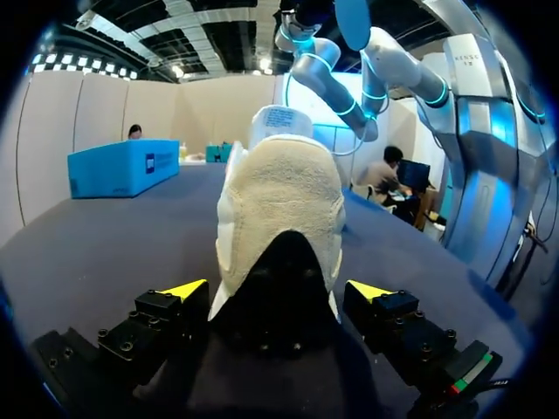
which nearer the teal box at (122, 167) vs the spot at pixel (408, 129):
The teal box at (122, 167)
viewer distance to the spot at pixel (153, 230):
221 millimeters
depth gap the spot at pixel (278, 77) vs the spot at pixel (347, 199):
1391 millimeters
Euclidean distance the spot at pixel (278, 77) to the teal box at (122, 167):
2287 millimeters
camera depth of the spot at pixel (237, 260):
79 millimeters
